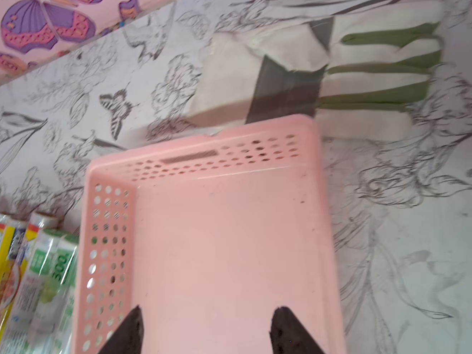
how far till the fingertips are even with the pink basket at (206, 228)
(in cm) 17.8 cm
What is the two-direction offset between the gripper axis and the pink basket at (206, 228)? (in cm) left 0.5 cm, then down 8.8 cm
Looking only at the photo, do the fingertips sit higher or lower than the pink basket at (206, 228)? lower
